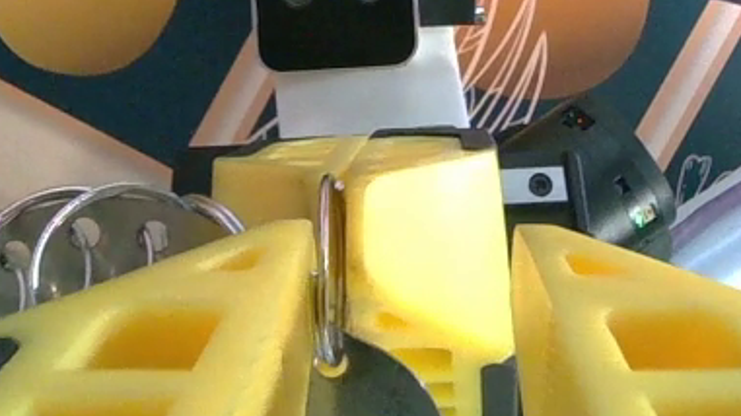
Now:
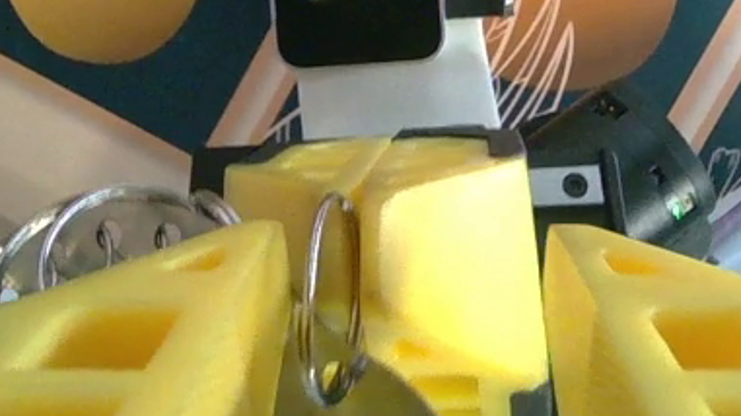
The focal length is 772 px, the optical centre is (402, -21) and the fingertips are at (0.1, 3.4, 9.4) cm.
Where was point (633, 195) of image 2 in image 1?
[597, 203]
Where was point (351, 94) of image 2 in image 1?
[327, 97]
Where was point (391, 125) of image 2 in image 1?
[367, 126]
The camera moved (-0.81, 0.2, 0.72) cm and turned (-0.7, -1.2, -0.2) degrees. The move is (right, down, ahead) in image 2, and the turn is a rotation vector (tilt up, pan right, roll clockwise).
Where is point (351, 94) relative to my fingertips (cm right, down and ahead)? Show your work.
Same point in image 1: (327, 97)
Lens distortion: small
With the camera's turn undone = (327, 97) rotated by (0.7, 1.2, 0.2) degrees = (343, 87)
Parallax in x = 343 - 351 = -8 px, too small to triangulate
Estimated depth ≈ 19.5 cm
Right of the camera = (x - centre x) · depth / focal length = (351 - 402) · 19.5 / 772 = -1.3 cm
Down from the camera = (y - centre y) · depth / focal length = (94 - (-21)) · 19.5 / 772 = 2.9 cm
Offset = (right, down, depth) - fingertips = (-1.3, 2.9, 19.5) - (0.1, 3.4, 9.4) = (-1.4, -0.5, 10.1) cm
Between the fingers? no
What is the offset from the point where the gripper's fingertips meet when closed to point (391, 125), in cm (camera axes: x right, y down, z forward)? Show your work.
Same point in image 1: (367, 126)
Lens distortion: small
With the camera's turn undone = (367, 126) rotated by (0.7, 1.2, 0.2) degrees = (383, 116)
Parallax in y = 116 - 125 = -9 px, too small to triangulate
Estimated depth ≈ 19.7 cm
Right of the camera = (x - centre x) · depth / focal length = (391 - 402) · 19.7 / 772 = -0.3 cm
Down from the camera = (y - centre y) · depth / focal length = (125 - (-21)) · 19.7 / 772 = 3.7 cm
Offset = (right, down, depth) - fingertips = (-0.3, 3.7, 19.7) - (0.1, 3.4, 9.4) = (-0.4, 0.3, 10.3) cm
Between the fingers? no
